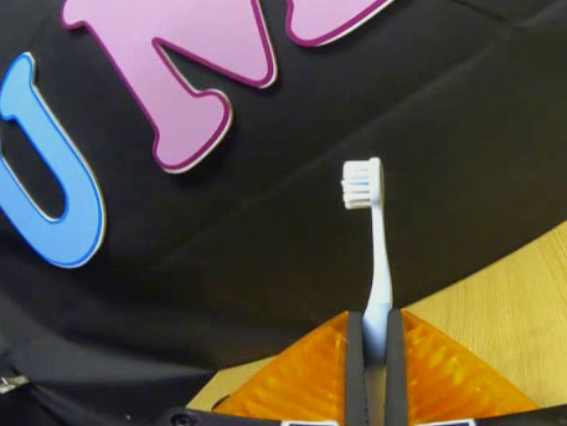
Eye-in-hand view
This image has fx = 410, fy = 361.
Looking through the camera, pixel (x=174, y=57) is about 37.3 centimeters away.
The camera is separated from pixel (x=292, y=162) by 40.0 centimeters.
Out of pixel (x=377, y=319) and pixel (x=104, y=75), closest to the camera is pixel (x=377, y=319).
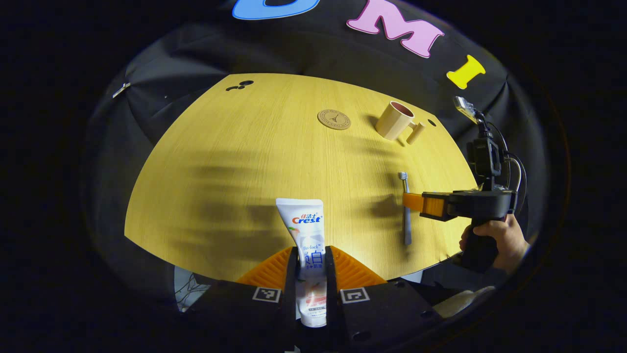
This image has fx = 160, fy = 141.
Looking through the camera, pixel (x=271, y=242) is about 21.4 centimeters away.
The camera is separated from pixel (x=305, y=178) by 28.3 centimeters.
Out of pixel (x=390, y=77) and pixel (x=254, y=215), closest to the camera is pixel (x=254, y=215).
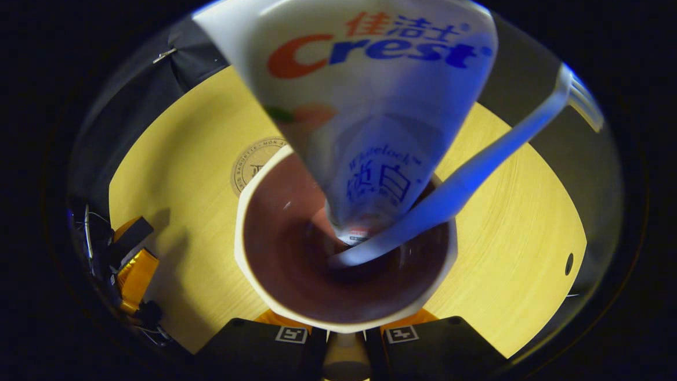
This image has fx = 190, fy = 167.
Looking through the camera, pixel (x=215, y=257) is about 17.0 centimeters away.
The camera is separated from pixel (x=217, y=130) by 25.3 centimeters.
Out of pixel (x=218, y=150) and pixel (x=220, y=216), closest to the camera is pixel (x=220, y=216).
